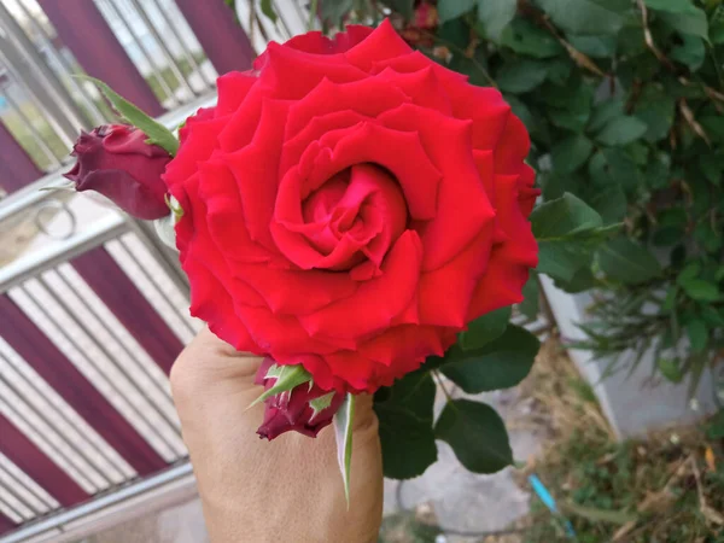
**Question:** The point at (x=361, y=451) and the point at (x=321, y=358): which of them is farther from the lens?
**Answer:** point at (x=361, y=451)

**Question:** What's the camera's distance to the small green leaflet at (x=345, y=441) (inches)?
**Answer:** 12.8

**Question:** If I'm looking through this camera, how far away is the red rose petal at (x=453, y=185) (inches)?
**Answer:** 11.5

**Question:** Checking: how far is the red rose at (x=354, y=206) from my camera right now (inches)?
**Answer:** 11.3

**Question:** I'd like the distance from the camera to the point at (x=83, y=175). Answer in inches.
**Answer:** 13.3

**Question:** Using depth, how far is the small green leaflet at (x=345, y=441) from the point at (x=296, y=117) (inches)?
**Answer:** 4.7

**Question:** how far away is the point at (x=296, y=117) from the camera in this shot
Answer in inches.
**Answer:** 11.7

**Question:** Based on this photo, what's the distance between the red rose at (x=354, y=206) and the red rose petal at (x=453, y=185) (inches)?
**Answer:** 1.3

